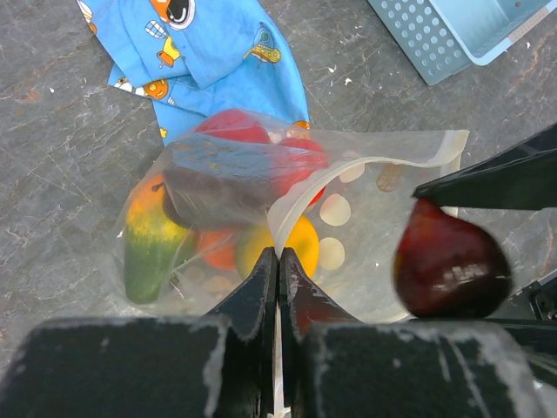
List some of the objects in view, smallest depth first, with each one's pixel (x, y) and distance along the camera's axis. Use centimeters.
red fruit: [445, 266], 14.2 cm
blue cartoon print cloth: [196, 60], 35.4 cm
light blue plastic basket: [441, 38], 39.0 cm

